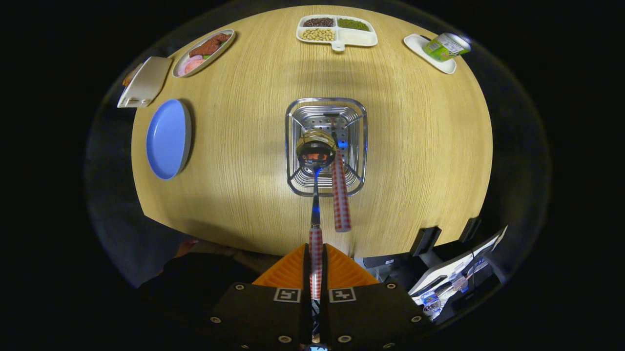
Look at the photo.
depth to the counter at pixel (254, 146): 24.0 cm
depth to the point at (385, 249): 27.9 cm
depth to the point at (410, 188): 24.2 cm
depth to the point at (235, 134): 23.6 cm
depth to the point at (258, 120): 22.7 cm
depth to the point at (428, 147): 22.1 cm
